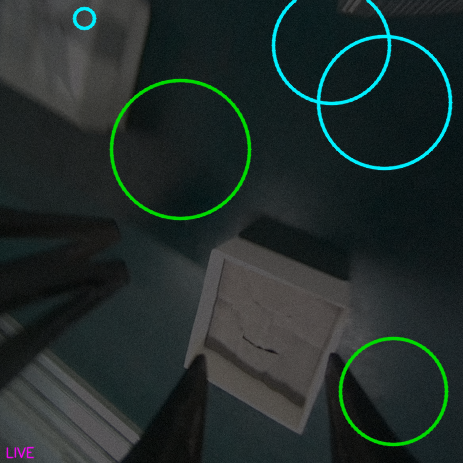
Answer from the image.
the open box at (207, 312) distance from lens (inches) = 6.3
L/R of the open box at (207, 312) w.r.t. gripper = left
